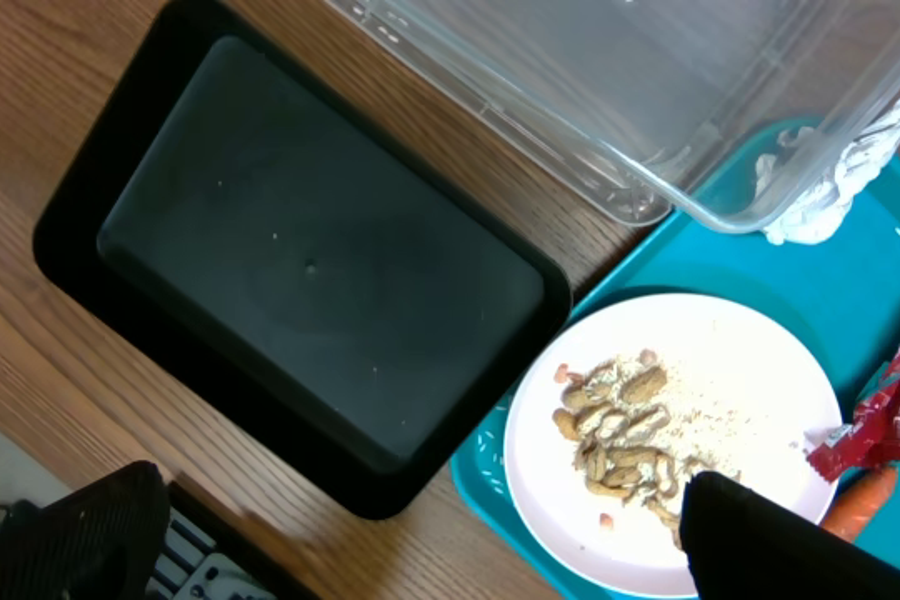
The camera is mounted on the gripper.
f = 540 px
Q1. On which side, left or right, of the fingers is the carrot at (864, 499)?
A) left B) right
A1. B

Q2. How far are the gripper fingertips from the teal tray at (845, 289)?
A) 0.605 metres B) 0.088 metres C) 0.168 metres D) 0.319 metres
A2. D

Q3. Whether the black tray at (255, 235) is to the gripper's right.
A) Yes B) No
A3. B

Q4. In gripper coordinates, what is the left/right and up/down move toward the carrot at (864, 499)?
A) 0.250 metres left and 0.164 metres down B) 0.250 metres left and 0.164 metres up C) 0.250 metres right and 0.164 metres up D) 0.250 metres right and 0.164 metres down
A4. D

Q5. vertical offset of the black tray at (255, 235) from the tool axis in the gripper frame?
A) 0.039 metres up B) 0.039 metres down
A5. B

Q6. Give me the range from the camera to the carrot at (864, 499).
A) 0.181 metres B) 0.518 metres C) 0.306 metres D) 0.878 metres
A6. C

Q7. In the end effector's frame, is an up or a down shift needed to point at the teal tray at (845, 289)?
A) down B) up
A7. A

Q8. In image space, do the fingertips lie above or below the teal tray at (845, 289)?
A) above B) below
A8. B

